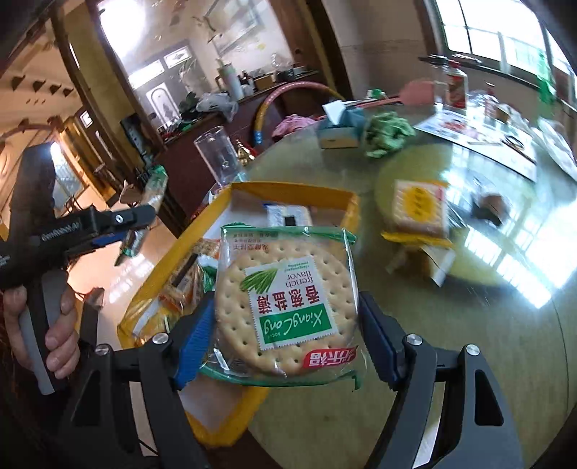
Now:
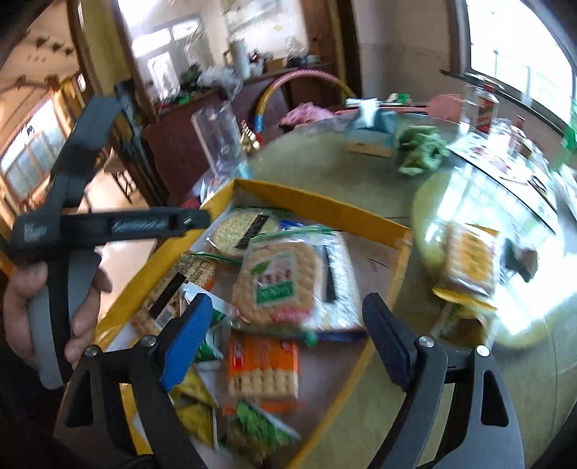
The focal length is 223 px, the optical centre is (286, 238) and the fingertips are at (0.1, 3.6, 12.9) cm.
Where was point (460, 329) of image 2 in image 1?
[412, 264]
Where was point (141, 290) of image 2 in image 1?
[166, 269]
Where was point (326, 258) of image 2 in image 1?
[294, 225]
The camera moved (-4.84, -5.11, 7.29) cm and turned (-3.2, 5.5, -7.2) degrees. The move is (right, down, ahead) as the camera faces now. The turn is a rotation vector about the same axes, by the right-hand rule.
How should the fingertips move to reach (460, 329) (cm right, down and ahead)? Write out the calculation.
Match in image 1: (412, 264)
Lens distortion: too large to triangulate
Depth by eye ~ 13.5 cm
Right of the camera ~ 15.0 cm
Down from the camera ~ 7.9 cm
From the fingertips = (right, down, depth) - fingertips = (15.0, 7.9, 13.5) - (0.1, 3.6, 12.9) = (14.9, 4.3, 0.6) cm
If I closed now, would that point be between the fingertips? no
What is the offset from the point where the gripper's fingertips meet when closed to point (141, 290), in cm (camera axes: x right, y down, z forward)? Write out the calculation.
Match in image 1: (166, 269)
Lens distortion: too large to triangulate
Depth by eye ~ 20.8 cm
Right of the camera ~ -16.4 cm
Down from the camera ~ 5.9 cm
From the fingertips = (right, down, depth) - fingertips = (-16.4, 5.9, 20.8) - (0.1, 3.6, 12.9) = (-16.5, 2.3, 7.9) cm
If I closed now, would that point be between the fingertips? no
